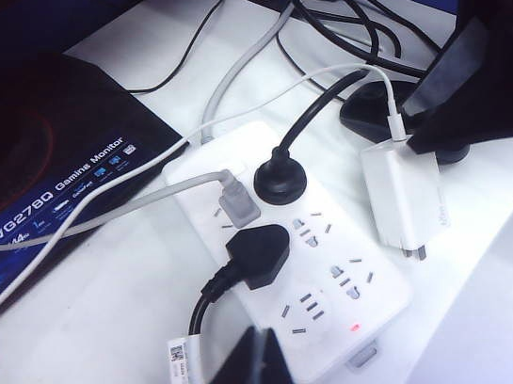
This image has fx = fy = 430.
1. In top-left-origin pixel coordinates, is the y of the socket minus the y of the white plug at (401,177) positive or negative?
positive
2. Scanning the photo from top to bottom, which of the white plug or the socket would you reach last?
the socket
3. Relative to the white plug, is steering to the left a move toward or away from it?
away from
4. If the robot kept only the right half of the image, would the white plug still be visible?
yes
